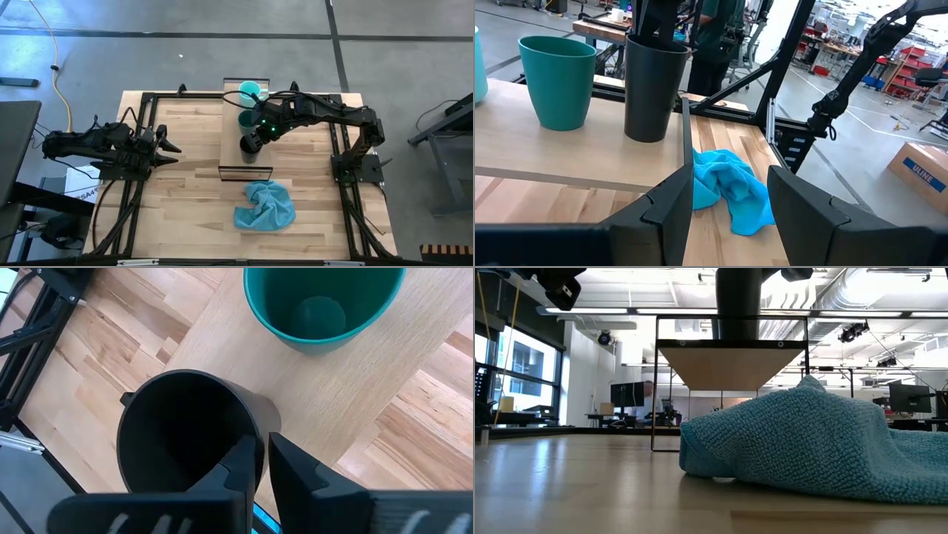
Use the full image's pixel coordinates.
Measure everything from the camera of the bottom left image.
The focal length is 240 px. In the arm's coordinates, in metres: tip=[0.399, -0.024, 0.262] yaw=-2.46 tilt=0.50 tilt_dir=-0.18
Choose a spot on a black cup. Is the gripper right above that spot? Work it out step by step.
Black cup: at (185, 434)
Spot straight below the gripper: (297, 422)
Gap right in the image ~ -0.069 m
Gap up in the image ~ -0.004 m
Image right, in the arm's axes = (cos(yaw), sin(yaw)) = (cos(-2.46), sin(-2.46)) = (-0.777, -0.630)
Image up, in the arm's axes = (-sin(yaw), cos(yaw)) = (0.630, -0.777)
Move = gap right * image right + gap up * image up = -0.069 * (-0.777, -0.630) + (-0.004) * (0.630, -0.777) = (0.051, 0.047) m
Target = tip + move = (0.399, -0.024) + (0.051, 0.047) = (0.450, 0.023) m
Distance to move = sqrt(0.051**2 + 0.047**2) = 0.069 m
Lined up (within 0.02 m)? 0.069 >= 0.02, so no
